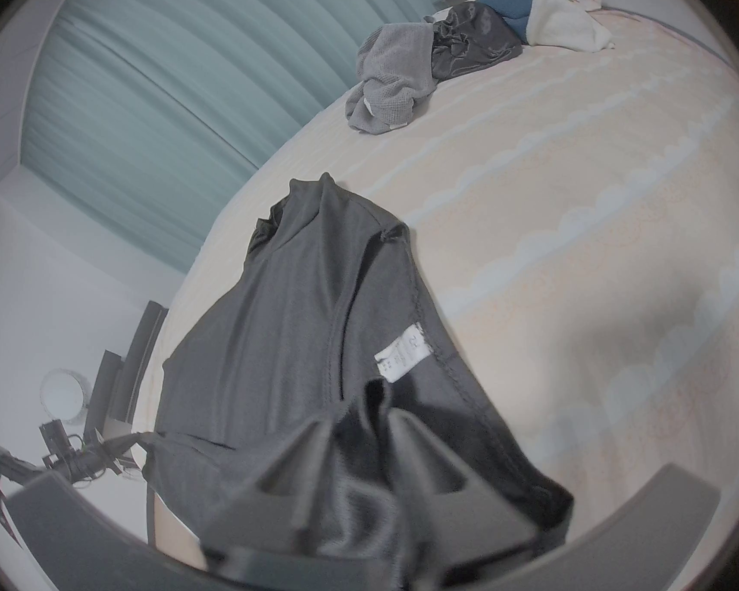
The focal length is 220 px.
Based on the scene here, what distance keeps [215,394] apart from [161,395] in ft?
1.108

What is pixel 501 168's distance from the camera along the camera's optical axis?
0.438 feet

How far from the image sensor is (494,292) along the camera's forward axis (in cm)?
10.4

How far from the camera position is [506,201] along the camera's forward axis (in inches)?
4.76

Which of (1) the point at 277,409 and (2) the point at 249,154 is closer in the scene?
(1) the point at 277,409

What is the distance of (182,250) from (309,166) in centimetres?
230.8

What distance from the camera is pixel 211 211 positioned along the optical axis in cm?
155.6

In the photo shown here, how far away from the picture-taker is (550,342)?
0.079 m

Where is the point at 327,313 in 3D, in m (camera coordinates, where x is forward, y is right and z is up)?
(0.158, -0.030, -0.013)

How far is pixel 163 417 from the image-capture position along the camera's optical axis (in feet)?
0.935

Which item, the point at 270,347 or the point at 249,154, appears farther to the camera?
the point at 249,154

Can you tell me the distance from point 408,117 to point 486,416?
326mm

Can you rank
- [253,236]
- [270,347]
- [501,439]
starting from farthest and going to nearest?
[253,236]
[270,347]
[501,439]

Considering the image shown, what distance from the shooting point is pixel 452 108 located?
210 mm

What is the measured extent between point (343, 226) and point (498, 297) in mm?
145

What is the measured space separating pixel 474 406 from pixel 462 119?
257 mm

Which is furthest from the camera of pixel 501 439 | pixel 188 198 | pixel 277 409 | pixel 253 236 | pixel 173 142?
pixel 188 198

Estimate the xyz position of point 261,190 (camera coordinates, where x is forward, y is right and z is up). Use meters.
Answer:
(0.612, -0.335, 0.331)

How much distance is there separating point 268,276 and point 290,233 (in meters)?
0.062

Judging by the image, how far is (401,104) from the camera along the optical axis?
8.86 inches

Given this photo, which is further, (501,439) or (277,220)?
(277,220)

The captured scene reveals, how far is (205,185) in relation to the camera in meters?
1.358

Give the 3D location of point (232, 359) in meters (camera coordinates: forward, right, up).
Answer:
(0.215, -0.150, -0.071)
